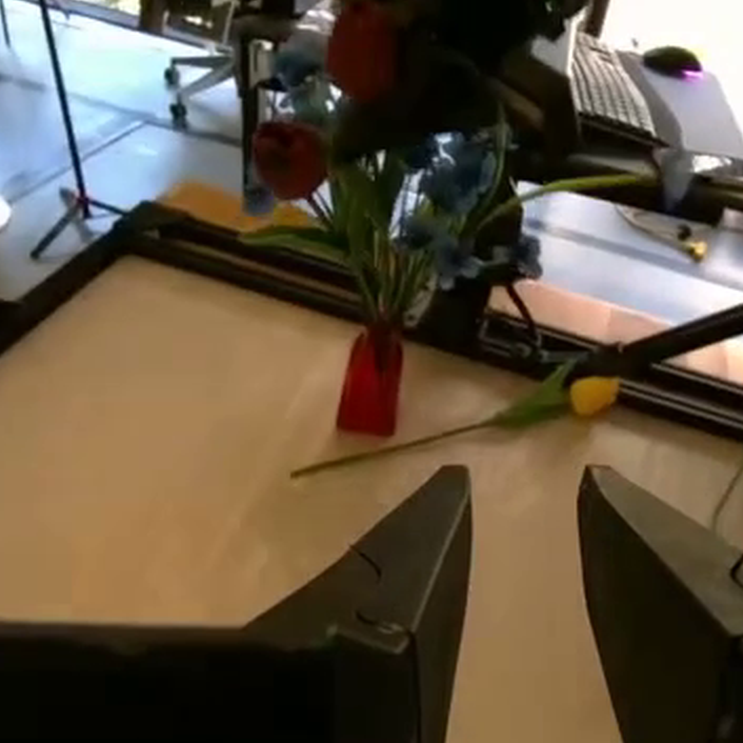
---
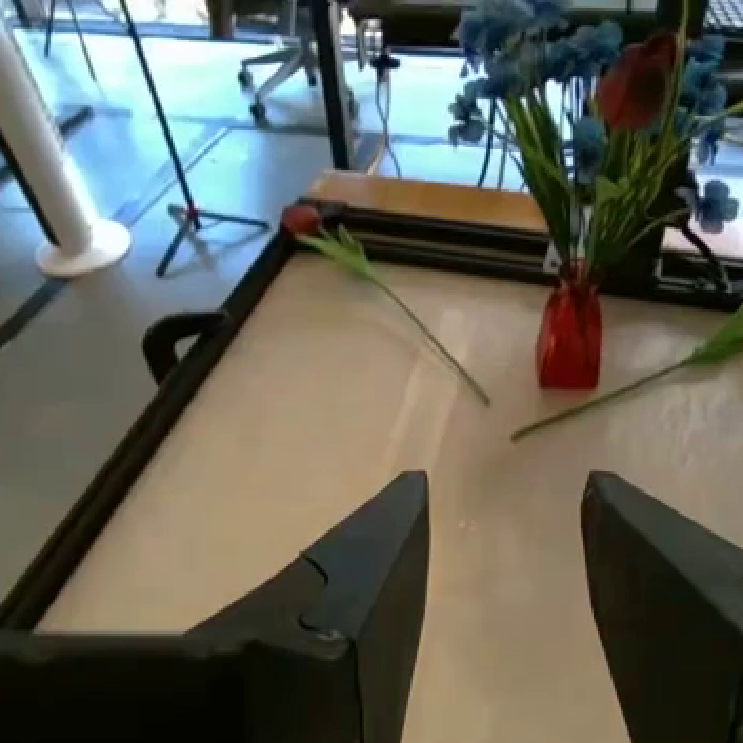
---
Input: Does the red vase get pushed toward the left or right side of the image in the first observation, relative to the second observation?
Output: left
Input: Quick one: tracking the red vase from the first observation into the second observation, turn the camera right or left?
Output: right
